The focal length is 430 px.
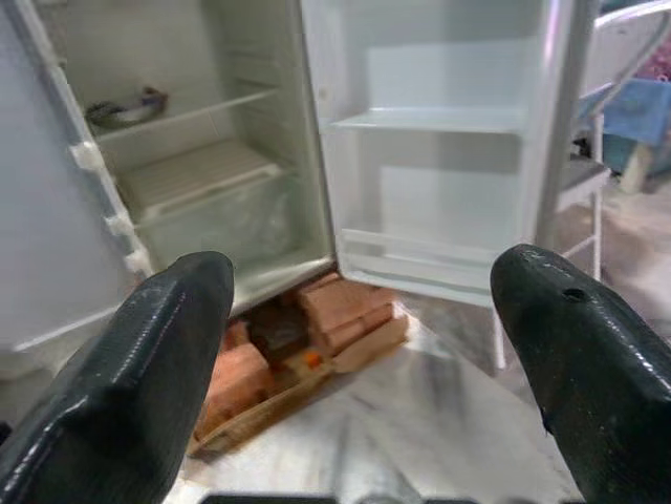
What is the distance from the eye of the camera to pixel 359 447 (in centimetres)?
86.8

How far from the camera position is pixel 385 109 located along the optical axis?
709 mm

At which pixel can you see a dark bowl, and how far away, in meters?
[123, 110], 0.747 meters

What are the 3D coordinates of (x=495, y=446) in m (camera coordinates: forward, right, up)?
(0.846, 0.318, -0.383)

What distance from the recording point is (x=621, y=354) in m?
0.063

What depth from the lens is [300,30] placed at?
29.97 inches

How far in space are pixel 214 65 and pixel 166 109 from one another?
0.817 feet

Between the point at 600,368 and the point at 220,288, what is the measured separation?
2.86 inches

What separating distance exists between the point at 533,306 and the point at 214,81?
1.042 metres

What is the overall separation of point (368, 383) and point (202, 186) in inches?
22.45

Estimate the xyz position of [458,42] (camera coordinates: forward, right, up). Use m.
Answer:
(0.592, 0.172, 0.300)

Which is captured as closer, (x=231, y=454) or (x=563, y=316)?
(x=563, y=316)

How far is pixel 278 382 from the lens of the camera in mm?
1008

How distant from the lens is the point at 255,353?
93.9cm

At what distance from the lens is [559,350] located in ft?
0.246

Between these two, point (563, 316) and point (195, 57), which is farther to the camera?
point (195, 57)

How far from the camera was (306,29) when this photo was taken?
637mm

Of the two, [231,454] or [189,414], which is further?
[231,454]
